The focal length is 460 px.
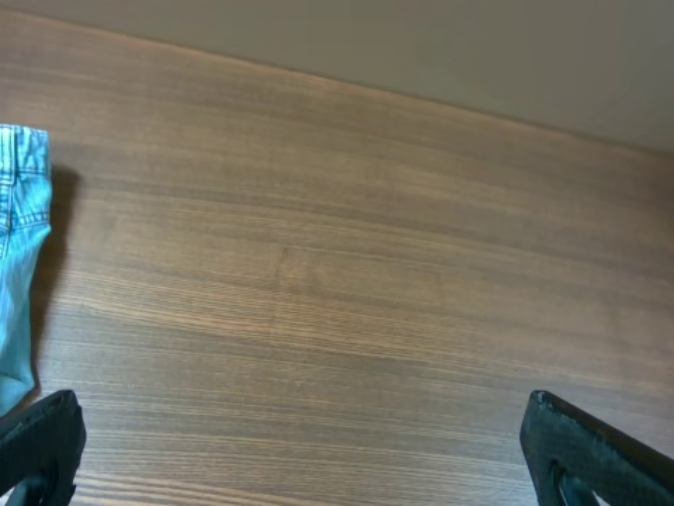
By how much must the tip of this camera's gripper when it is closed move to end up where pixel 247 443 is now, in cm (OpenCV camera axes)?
(-6.3, 11.5, 25.7)

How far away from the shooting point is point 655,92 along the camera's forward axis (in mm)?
627

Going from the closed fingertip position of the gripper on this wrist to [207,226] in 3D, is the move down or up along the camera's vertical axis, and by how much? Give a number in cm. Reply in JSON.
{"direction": "up", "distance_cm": 6.0}

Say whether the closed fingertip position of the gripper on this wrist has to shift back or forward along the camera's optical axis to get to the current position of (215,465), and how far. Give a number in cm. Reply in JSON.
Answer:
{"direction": "forward", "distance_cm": 24.3}

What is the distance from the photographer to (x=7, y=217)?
352 mm

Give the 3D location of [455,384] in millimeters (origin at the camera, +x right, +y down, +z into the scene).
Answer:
(108, 121, 427)

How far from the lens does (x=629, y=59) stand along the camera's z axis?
585 millimetres

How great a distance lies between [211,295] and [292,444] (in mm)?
147

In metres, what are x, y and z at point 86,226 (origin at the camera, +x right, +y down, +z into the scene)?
(-0.235, -0.024, 0.410)

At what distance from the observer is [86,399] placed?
33.6 centimetres

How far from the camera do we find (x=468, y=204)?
55.5 centimetres

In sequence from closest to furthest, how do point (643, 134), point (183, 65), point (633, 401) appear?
point (633, 401), point (183, 65), point (643, 134)

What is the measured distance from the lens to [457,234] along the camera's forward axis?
52.6 centimetres

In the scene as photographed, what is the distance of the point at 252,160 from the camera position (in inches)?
19.87

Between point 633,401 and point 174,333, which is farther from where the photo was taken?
point 633,401

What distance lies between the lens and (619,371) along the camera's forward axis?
0.484m

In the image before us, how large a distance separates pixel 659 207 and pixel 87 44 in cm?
77.8

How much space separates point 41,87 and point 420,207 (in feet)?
1.466

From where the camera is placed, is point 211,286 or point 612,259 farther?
point 612,259

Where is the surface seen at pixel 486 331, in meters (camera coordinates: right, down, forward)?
(0.149, 0.078, 0.467)

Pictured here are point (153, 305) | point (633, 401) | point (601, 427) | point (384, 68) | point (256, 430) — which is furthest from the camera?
point (384, 68)

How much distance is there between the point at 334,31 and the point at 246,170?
8.36 inches

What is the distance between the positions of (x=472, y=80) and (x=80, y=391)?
1.891 feet

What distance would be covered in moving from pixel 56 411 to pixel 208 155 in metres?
0.442

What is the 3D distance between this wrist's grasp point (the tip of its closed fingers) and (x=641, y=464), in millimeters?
58

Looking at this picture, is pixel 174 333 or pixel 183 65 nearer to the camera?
pixel 174 333

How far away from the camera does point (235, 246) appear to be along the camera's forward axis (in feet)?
1.449
